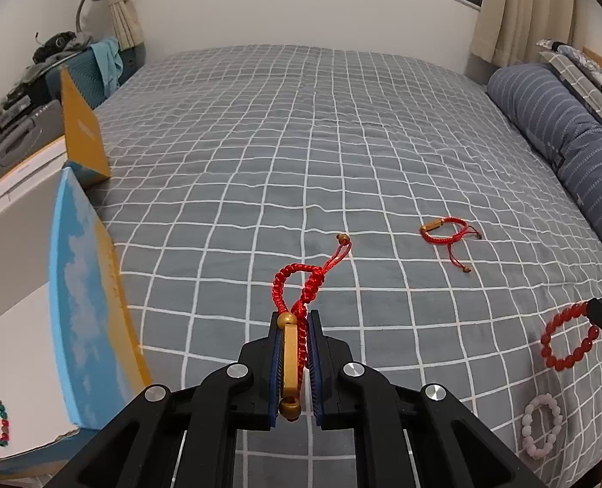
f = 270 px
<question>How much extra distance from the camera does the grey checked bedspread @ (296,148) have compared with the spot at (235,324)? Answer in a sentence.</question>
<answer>The additional distance from the camera to the grey checked bedspread @ (296,148), beyond the spot at (235,324), is 194 mm.</answer>
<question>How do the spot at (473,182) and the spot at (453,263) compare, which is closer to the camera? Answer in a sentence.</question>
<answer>Looking at the spot at (473,182) and the spot at (453,263), what sits nearer the lens is the spot at (453,263).</answer>
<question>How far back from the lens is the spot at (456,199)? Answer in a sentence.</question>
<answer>Along the camera's viewing axis, the spot at (456,199) is 339 mm out.</answer>
